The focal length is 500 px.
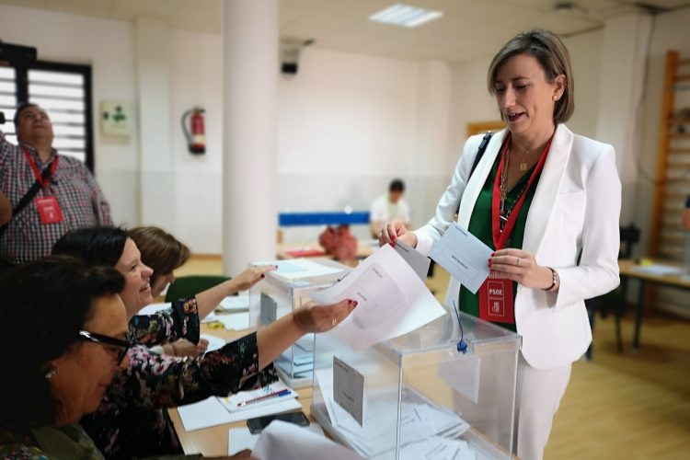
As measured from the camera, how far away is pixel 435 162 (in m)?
7.82

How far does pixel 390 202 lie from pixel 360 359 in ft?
16.3

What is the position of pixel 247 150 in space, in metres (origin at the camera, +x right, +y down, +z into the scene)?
(-0.62, -0.51, 3.19)

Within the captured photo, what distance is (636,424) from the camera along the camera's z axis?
2.81 meters

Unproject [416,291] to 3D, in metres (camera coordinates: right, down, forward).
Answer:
(0.14, 0.12, 0.95)

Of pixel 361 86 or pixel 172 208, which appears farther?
pixel 361 86

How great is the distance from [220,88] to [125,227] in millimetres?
5466

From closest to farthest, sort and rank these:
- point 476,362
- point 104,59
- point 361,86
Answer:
point 476,362
point 104,59
point 361,86

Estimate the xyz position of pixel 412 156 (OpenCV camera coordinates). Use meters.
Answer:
(1.10, -1.19, 8.05)

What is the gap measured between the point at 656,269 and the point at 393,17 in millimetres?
3706

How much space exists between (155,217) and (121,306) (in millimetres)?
5640

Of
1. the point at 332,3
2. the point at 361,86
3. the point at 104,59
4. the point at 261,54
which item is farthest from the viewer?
the point at 361,86

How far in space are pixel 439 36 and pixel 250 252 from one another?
425cm

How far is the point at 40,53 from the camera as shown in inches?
222

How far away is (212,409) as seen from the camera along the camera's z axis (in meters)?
1.35

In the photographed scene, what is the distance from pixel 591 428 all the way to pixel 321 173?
5323 millimetres

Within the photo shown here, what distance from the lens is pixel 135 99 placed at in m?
6.14

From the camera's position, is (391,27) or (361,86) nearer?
(391,27)

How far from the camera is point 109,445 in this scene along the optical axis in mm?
1182

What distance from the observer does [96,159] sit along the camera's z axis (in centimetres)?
605

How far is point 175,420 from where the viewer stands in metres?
1.30

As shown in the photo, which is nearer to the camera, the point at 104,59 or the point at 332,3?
the point at 332,3

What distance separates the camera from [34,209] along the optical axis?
274 centimetres
